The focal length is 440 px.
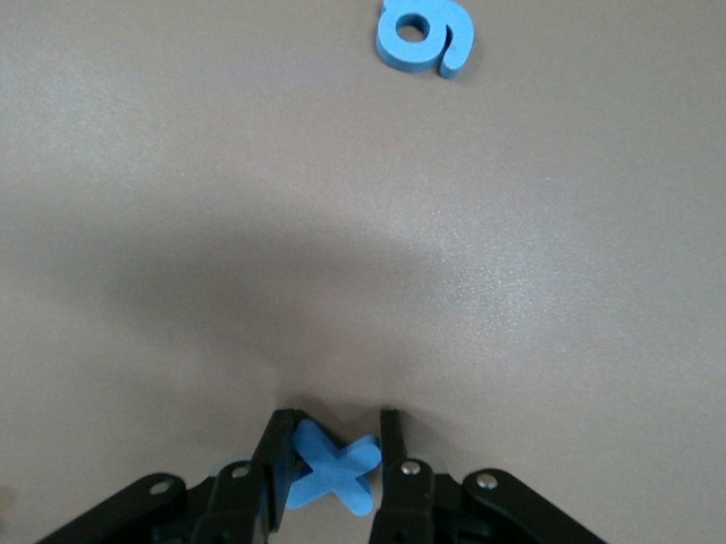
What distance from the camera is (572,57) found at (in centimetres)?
15.2

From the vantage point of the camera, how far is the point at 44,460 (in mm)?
153

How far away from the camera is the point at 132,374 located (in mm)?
153

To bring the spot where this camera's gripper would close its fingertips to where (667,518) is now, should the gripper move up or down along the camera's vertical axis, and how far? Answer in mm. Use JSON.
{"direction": "down", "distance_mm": 26}

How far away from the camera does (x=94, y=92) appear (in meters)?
0.15

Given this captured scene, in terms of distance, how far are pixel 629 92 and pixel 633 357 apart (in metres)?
0.09

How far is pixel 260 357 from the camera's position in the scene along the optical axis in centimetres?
15.3

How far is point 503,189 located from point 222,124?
0.10 m

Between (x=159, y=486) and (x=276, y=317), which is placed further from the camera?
(x=276, y=317)

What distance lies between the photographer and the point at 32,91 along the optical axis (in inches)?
5.98

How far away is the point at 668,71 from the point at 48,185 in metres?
0.22

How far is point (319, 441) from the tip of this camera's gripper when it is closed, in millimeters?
20

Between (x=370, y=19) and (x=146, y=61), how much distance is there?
0.260ft

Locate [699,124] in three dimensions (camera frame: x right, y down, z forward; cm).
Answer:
(11.7, -5.2, 15.2)

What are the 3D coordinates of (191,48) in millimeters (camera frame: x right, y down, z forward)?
(-61, -79, 152)

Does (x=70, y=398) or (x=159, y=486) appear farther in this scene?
(x=70, y=398)

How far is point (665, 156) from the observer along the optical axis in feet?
0.50

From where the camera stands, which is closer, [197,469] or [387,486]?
[387,486]

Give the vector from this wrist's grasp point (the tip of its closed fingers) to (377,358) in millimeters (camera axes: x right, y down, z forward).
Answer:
(15, -30, -11)

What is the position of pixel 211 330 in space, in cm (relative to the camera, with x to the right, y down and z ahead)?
(-5.4, 2.0, 15.3)

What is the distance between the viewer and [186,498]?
111 mm

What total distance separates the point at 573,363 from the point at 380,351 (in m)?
0.07

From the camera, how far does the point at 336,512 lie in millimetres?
153

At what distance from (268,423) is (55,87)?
5.47 inches

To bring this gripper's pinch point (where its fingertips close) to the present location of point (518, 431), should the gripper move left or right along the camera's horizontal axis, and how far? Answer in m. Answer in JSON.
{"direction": "right", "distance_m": 0.064}
